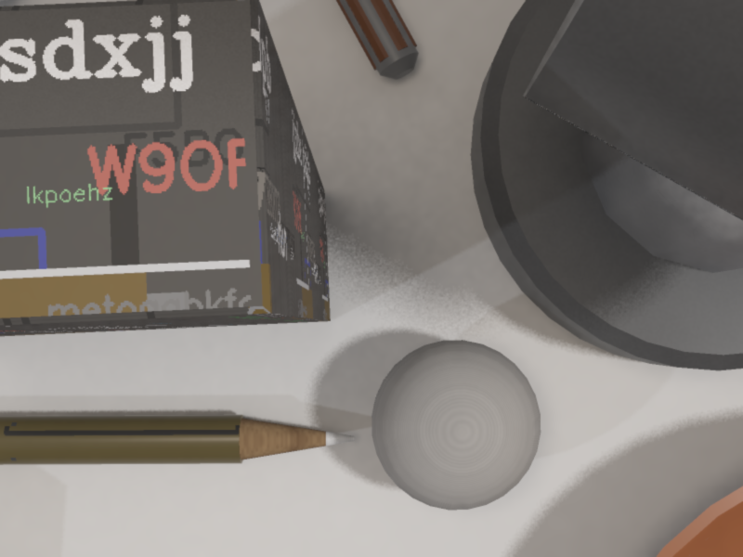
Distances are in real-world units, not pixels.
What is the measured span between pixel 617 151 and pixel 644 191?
0.012m

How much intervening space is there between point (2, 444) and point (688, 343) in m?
0.177

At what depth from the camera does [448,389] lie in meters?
0.261

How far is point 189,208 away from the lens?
122 mm

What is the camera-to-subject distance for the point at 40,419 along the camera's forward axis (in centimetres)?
29.1

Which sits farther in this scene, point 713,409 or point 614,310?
point 713,409

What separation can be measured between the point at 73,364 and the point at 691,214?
171 mm

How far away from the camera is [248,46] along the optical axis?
0.123 metres

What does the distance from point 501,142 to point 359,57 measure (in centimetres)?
5.8

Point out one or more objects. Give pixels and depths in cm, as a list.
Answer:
- ball (456, 424): 25.8 cm

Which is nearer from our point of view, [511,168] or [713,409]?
[511,168]

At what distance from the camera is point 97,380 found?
0.989 feet

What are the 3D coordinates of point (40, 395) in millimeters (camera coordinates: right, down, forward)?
(-91, 32, 301)

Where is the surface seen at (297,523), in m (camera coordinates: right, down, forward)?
(-0.020, 0.067, 0.300)

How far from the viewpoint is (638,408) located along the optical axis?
0.988 feet

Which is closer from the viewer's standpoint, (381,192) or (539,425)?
(539,425)

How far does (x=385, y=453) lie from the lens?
0.269 meters

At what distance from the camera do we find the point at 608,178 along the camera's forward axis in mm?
253
